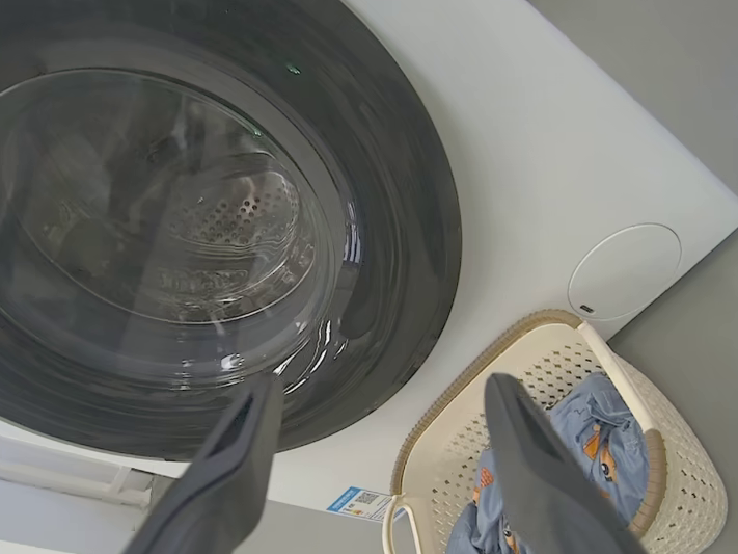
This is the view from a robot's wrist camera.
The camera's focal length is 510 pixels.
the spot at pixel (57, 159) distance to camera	392 millimetres.
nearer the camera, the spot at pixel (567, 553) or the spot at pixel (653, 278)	The spot at pixel (567, 553).
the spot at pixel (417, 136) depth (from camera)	324 millimetres.
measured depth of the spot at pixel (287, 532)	1024 millimetres.
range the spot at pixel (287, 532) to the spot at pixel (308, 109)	942 millimetres.
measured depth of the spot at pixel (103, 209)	431 millimetres.
